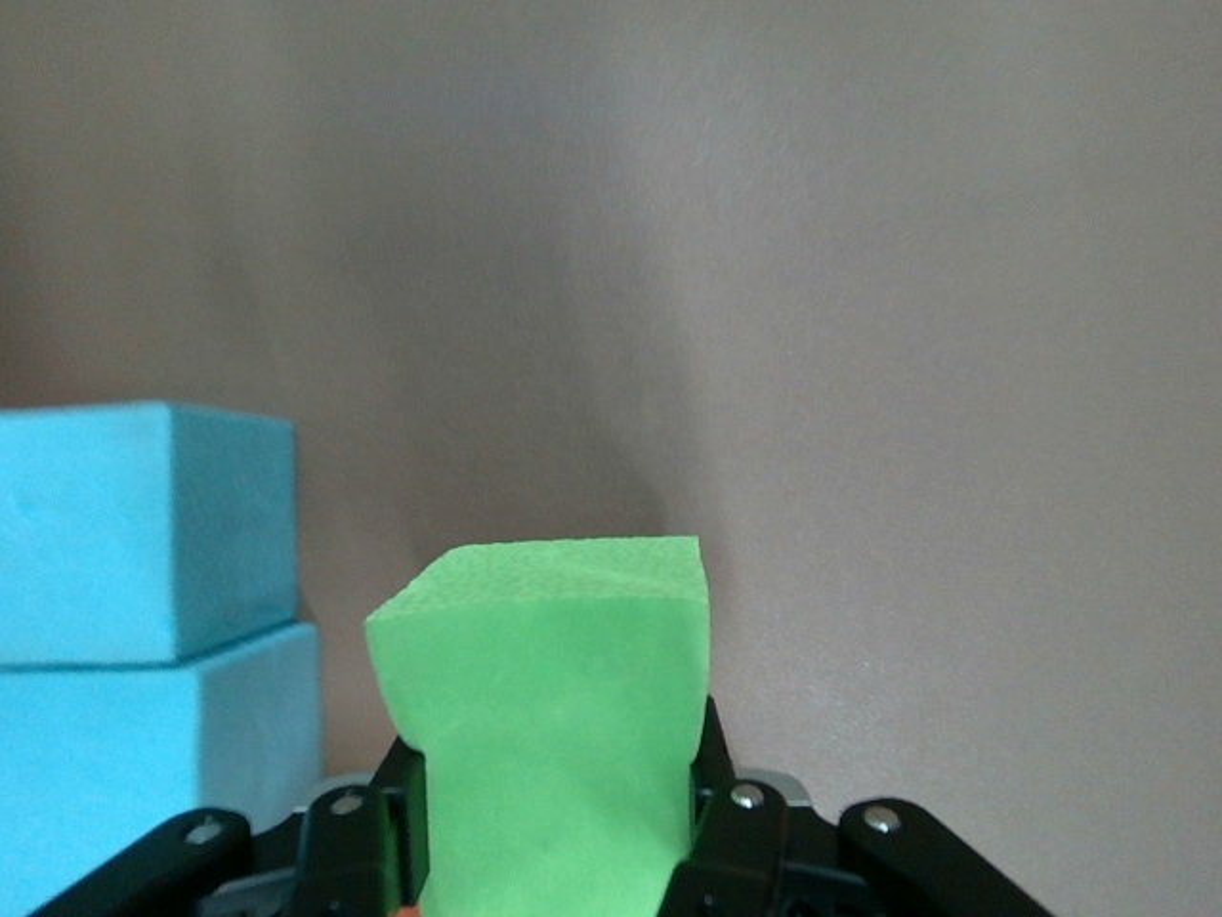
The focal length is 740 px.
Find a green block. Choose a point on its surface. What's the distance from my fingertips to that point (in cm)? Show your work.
Where the fingertips would meet: at (566, 730), depth: about 16.4 cm
Green block: at (541, 667), depth: about 12.8 cm
Forward = object depth - fingertip depth = 12.8 - 16.4 = -3.6 cm
Right of the fingertips: about -0.2 cm
Down from the fingertips: about -2.4 cm
Straight-line distance = sqrt(forward^2 + right^2 + down^2) = sqrt((-3.6)^2 + (-0.2)^2 + (-2.4)^2) = 4.3 cm
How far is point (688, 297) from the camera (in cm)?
22.0
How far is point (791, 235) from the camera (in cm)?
21.9
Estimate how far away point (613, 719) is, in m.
0.128
